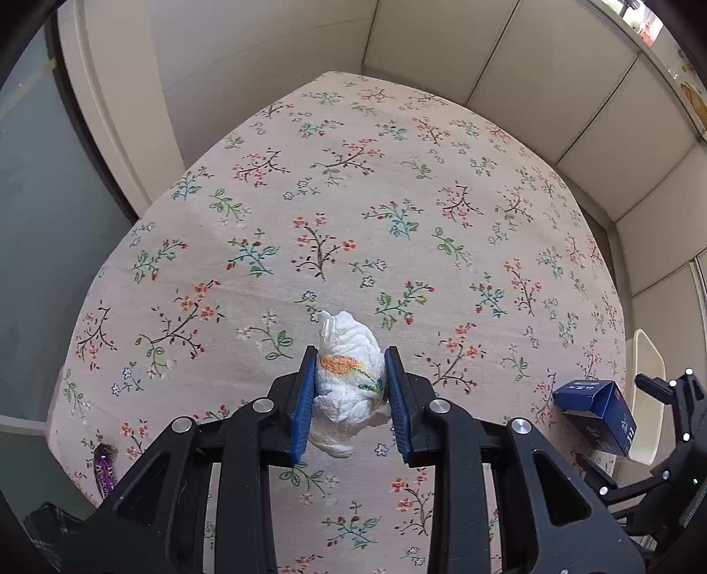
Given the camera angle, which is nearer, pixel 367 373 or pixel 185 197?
pixel 367 373

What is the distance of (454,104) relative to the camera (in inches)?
13.51

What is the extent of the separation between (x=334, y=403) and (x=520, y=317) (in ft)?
0.691

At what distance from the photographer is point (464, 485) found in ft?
0.153

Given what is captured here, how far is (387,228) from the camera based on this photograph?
234 millimetres

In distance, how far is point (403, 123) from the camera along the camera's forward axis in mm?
296

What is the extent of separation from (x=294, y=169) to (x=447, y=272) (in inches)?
6.82

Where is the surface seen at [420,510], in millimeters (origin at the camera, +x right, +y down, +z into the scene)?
(50, 163, 146)

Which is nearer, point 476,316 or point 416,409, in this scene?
point 416,409

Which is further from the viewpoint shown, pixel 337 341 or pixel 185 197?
pixel 185 197

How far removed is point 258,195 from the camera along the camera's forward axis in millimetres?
224

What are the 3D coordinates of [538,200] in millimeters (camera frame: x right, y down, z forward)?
(257, -122, 299)

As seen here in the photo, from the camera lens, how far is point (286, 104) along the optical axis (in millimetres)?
284

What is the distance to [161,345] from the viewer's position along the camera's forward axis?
0.530 ft

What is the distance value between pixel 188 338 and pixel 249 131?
9.10 inches

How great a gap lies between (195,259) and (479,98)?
98.7 cm

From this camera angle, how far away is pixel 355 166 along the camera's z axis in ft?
0.844

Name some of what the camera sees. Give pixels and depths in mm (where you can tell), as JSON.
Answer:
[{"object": "floral tablecloth", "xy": [354, 221], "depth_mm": 230}, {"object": "crumpled white tissue", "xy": [349, 375], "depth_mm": 103}, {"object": "purple wrapper", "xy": [104, 470]}]
